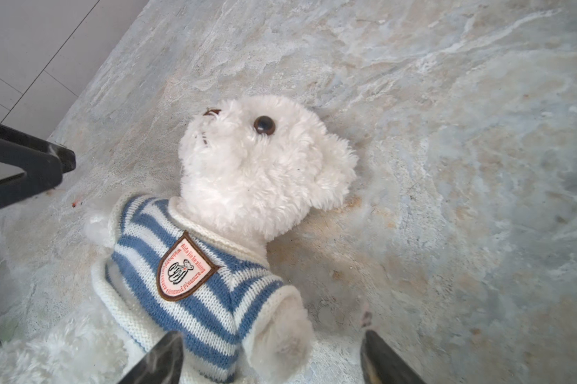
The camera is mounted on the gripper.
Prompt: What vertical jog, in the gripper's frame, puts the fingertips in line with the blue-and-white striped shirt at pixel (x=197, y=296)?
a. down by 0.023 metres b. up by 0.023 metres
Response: a

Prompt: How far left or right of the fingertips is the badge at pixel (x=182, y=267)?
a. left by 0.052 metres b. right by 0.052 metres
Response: a

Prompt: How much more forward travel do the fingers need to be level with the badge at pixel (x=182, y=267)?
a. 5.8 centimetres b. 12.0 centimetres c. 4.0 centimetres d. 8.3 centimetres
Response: a

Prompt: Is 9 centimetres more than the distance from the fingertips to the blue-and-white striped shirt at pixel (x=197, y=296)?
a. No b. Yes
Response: b

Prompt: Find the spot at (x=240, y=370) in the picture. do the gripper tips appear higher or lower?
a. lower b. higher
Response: b

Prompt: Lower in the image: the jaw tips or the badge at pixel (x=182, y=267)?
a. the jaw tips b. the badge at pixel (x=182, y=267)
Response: a

